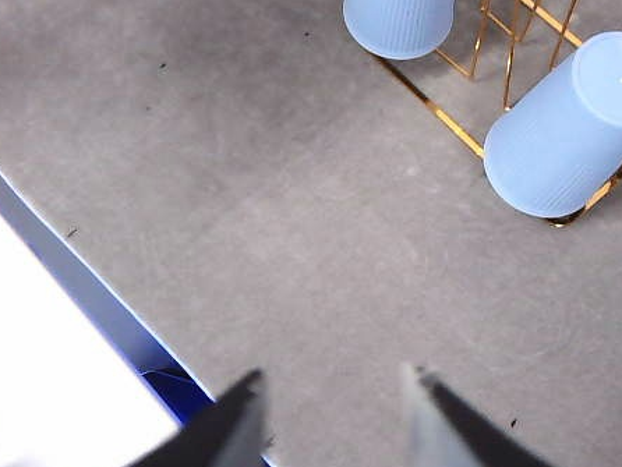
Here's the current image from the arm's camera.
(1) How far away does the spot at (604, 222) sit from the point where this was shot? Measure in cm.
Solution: 44.8 cm
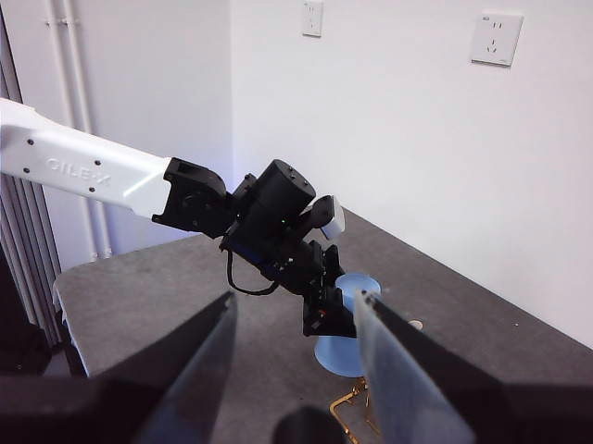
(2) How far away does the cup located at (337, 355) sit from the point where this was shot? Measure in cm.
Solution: 51.6 cm
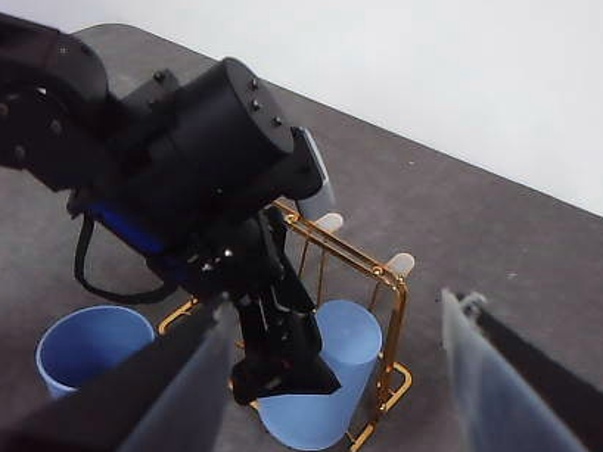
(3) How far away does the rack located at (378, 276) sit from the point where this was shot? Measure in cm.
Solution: 52.5 cm
